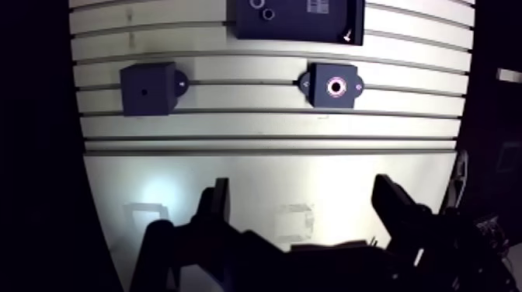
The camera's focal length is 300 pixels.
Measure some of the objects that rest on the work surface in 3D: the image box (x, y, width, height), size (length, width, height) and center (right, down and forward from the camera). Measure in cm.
1. black box with ring: [299, 64, 65, 45], [11.8, 7.2, 2.5], [12.6, -10.5, 49.7] cm

